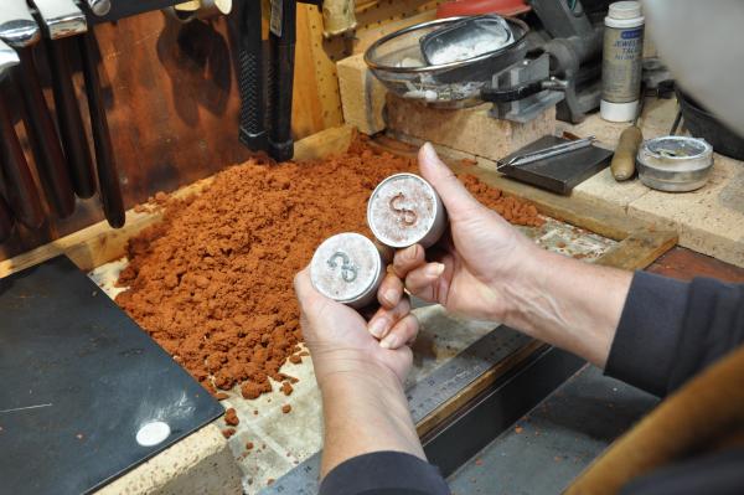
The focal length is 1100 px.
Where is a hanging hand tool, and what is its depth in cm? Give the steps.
Location: (102, 135)
Edges: (87, 34), (117, 227)
Apparent size = sqrt((117 - 87)^2 + (227 - 34)^2) = 195 px
Actual size ≈ 18.1 cm
Depth = focal length * actual size / apparent size = 1100 * 18.1 / 195 = 102.1 cm
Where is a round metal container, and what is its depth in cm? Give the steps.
Location: (440, 77)
Edges: (370, 67), (523, 57)
Apparent size = sqrt((523 - 370)^2 + (67 - 57)^2) = 153 px
Actual size ≈ 17.6 cm
Depth = focal length * actual size / apparent size = 1100 * 17.6 / 153 = 126.5 cm
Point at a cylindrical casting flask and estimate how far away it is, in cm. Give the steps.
Location: (406, 212)
Edges: (370, 197), (444, 228)
Apparent size = sqrt((444 - 370)^2 + (228 - 197)^2) = 80 px
Actual size ≈ 7.0 cm
Depth = focal length * actual size / apparent size = 1100 * 7.0 / 80 = 96.2 cm
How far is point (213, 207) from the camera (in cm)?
116.6
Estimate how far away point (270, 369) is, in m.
1.01
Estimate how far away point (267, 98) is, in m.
1.12
